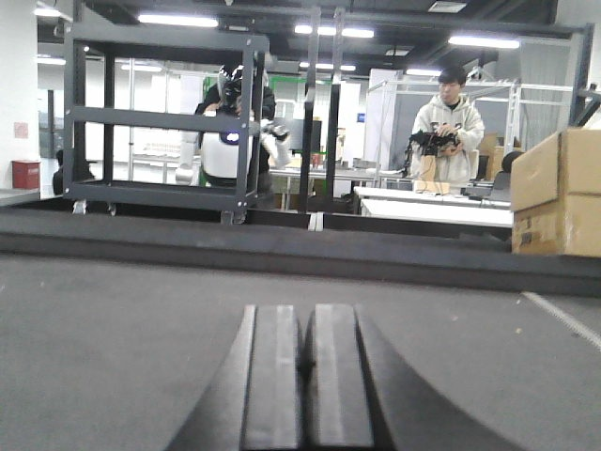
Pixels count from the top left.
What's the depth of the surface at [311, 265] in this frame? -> 36.9 in
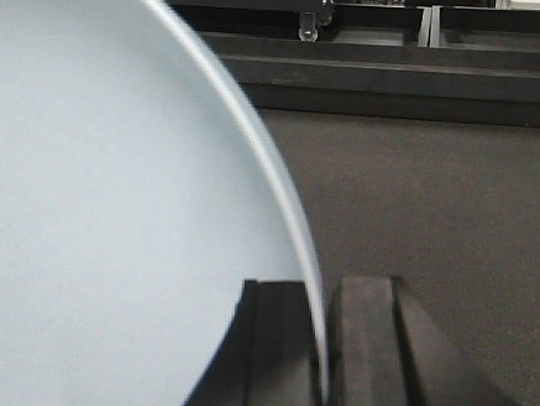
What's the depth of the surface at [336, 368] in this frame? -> 3.5 in
